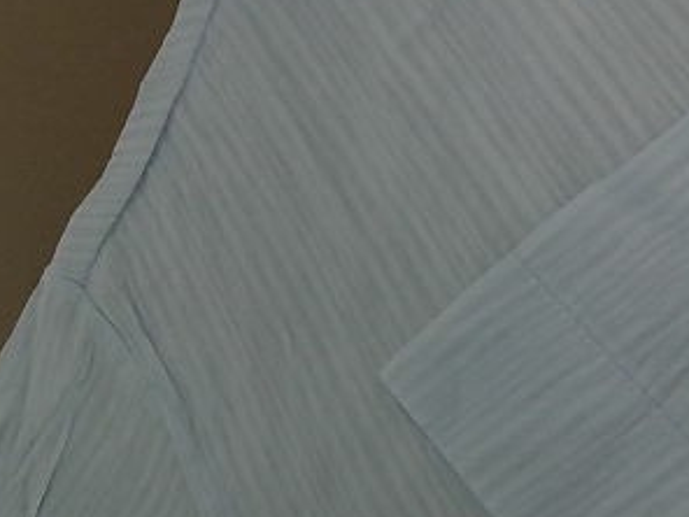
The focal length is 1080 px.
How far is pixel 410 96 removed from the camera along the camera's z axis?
1.026 ft

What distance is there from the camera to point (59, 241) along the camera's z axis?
0.354 metres

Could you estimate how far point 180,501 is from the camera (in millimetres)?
315

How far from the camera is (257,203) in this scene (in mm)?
326

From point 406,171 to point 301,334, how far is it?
0.055 meters

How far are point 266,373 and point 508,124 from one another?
0.097m

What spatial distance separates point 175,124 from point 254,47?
0.035 metres

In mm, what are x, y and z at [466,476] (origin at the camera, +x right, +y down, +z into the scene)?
(32, 57, 283)

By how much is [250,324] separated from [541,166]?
94 millimetres

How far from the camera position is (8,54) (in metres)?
0.381

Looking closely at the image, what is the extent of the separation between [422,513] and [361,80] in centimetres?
12.5

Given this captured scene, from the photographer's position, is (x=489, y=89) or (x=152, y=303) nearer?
(x=489, y=89)

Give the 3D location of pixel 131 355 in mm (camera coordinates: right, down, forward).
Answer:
(-67, 30, 333)

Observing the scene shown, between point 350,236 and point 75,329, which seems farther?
point 75,329

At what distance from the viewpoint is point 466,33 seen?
1.021ft

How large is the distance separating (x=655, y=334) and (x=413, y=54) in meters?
0.104

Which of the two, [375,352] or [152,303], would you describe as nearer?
[375,352]

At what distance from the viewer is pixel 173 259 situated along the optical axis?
334 mm

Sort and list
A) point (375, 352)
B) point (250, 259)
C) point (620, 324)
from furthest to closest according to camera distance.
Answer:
point (250, 259) → point (375, 352) → point (620, 324)

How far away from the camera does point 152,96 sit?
350 millimetres

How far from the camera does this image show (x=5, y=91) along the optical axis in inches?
14.86

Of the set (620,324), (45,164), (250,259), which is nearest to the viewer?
(620,324)

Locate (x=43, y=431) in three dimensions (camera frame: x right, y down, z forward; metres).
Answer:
(-0.098, 0.056, 0.340)
